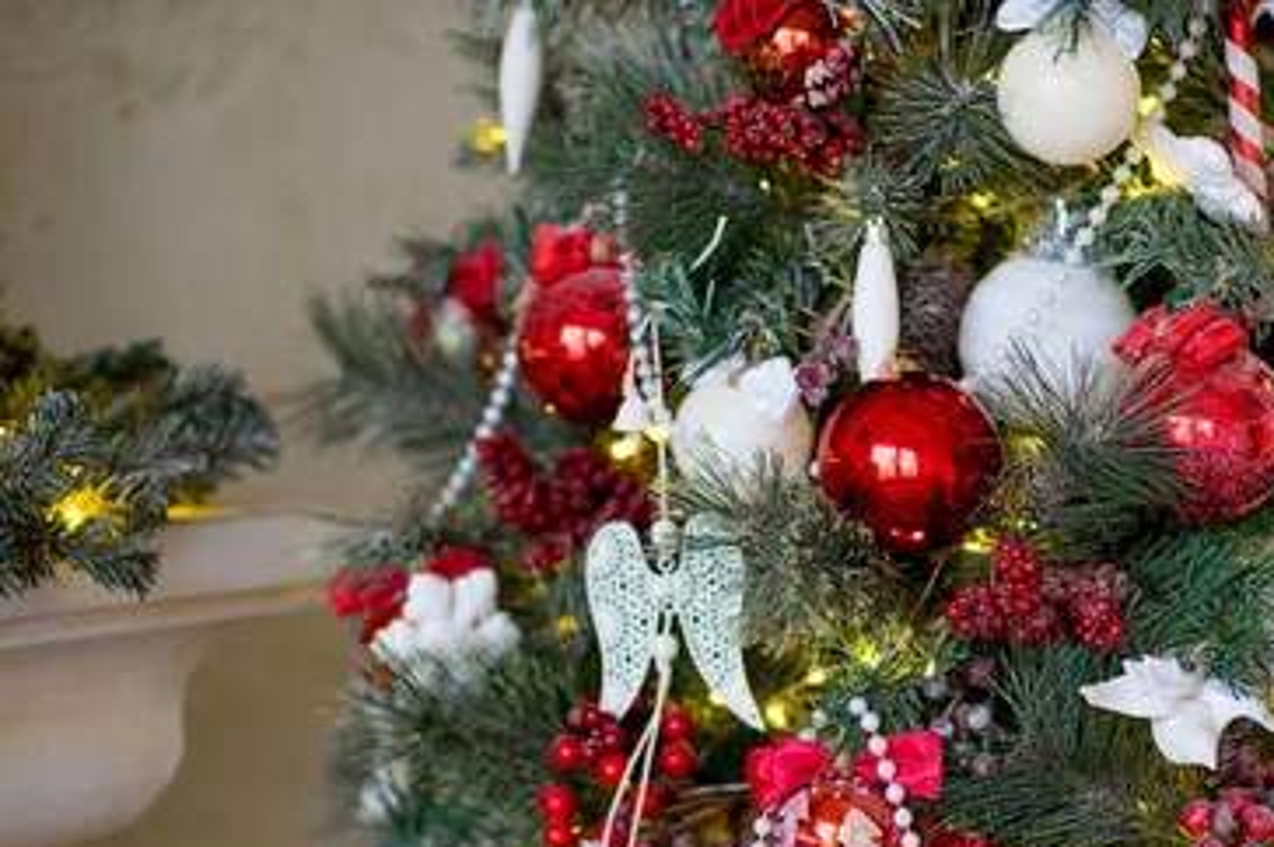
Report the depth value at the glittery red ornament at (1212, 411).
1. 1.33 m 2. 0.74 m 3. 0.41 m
1
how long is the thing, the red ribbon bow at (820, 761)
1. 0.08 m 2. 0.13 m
1
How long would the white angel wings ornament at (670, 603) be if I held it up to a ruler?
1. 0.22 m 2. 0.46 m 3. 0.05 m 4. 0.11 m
4
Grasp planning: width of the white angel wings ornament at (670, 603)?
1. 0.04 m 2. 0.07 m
2
